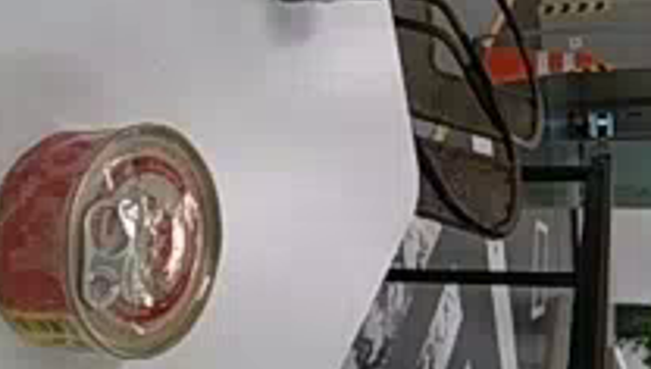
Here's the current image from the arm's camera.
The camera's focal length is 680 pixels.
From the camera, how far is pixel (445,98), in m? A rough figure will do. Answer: 1.91 metres
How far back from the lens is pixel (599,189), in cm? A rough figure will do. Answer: 143 centimetres
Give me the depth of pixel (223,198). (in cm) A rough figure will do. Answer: 32 centimetres
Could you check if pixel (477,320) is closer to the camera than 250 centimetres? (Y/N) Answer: N
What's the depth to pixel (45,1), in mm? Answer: 231 millimetres
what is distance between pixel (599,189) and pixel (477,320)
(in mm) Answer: 2658 millimetres
